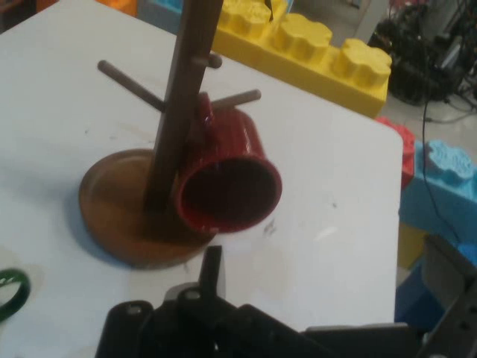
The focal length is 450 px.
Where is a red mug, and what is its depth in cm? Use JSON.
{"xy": [229, 184], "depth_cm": 47.1}
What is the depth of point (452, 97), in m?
2.136
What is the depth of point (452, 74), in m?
1.919
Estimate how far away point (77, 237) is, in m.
0.429
